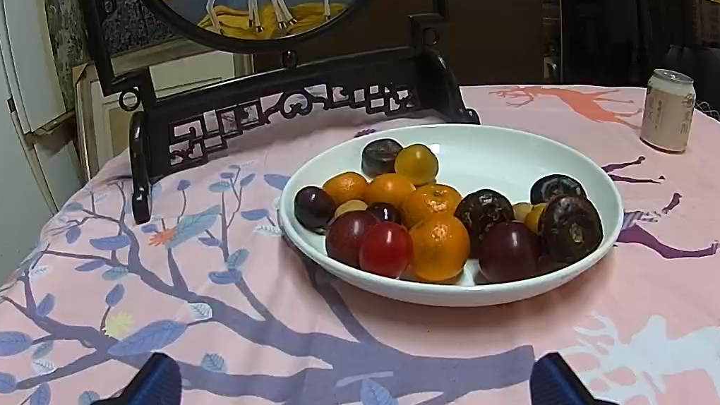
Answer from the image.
Question: If a person looks straight into the lens, is the dark fruit near (571, 234) on their left side relative to the red fruit near (387, 247)?
Answer: Yes.

Question: If the arm picks up objects in order from the left of the image to the right, which does it grab first, the red fruit near (387, 247) or the dark fruit near (571, 234)?
Answer: The red fruit.

